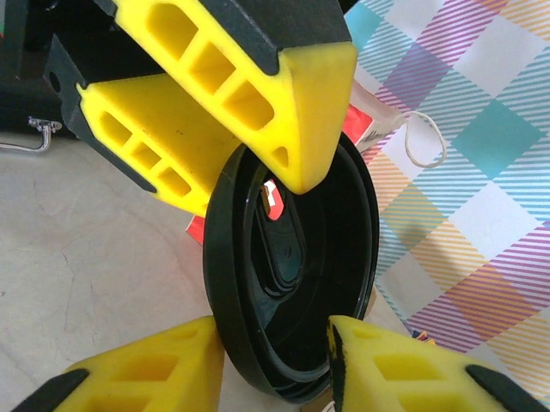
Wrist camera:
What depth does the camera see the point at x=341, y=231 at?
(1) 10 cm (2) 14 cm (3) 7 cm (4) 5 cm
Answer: 2
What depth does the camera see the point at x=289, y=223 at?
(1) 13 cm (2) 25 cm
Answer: 1
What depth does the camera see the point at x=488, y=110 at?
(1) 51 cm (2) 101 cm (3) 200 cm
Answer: 1
